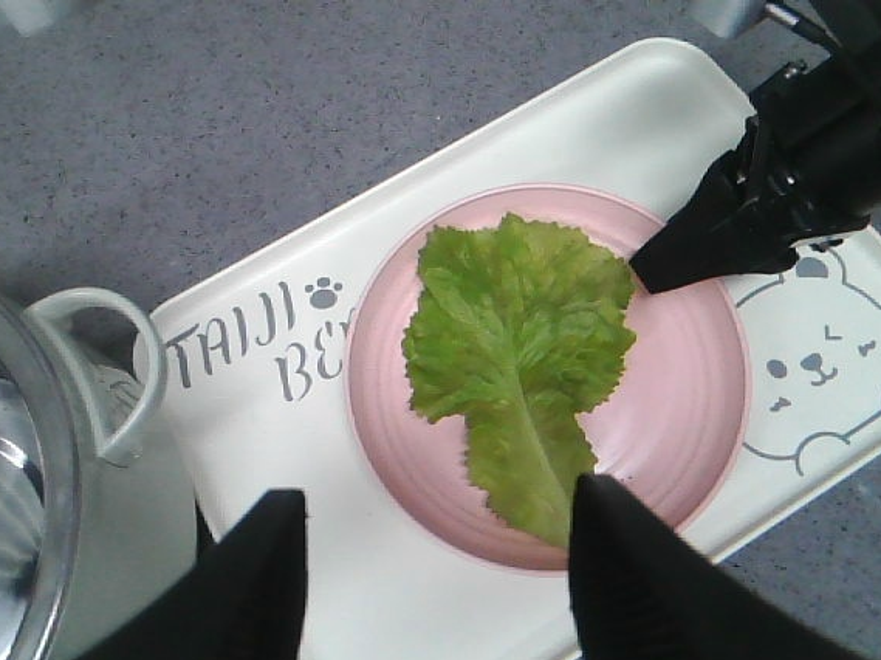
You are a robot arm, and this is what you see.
In terms of the image's left and right, which way does the tray at <426, 639> go to reach the pot at <78, 519>?

left

Looking at the lettuce leaf, would the pot at <78, 519> have to come closer to the camera or go farther from it to end up there?

farther

In which horizontal direction in the image should the gripper be moved to increase its clearance from the lettuce leaf?

left

